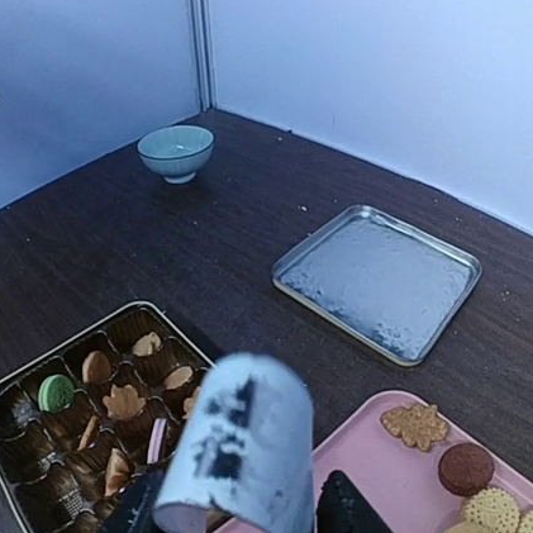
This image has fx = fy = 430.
Does dragging the tan cookie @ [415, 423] rightward take it away from the middle of the image?
yes
If this photo were cut into a left photo and a right photo, which one, left or right, would the tan cookie mostly fit into?
right
